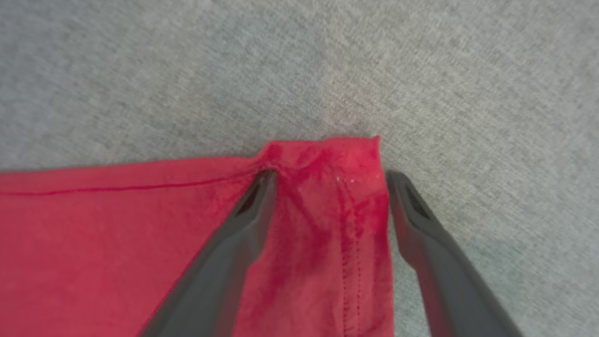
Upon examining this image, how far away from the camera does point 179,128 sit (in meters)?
0.089

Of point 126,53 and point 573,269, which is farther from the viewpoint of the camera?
point 573,269

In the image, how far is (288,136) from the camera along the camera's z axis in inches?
3.52

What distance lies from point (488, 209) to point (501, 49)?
5.5cm

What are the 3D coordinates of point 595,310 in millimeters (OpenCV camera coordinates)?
(131, 64, 113)

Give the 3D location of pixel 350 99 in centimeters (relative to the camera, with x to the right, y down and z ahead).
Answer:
(1.6, -2.2, 8.6)

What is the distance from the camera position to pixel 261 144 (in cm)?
9.0

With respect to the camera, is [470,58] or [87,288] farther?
[87,288]

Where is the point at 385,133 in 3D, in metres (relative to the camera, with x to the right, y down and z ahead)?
(0.028, -0.011, 0.089)

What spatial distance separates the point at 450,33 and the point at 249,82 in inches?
2.52

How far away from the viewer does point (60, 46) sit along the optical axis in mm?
82

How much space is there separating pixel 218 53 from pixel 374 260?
8.6 centimetres

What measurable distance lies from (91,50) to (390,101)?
9.0 centimetres

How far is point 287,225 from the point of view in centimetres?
10.0

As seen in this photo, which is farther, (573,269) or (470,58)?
(573,269)

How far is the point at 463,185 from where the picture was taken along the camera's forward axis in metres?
0.095

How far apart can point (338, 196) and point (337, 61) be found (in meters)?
0.043

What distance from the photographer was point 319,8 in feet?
0.259

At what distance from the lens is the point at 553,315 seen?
0.113 meters

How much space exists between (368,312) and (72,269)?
4.23 inches

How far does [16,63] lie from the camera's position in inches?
3.29
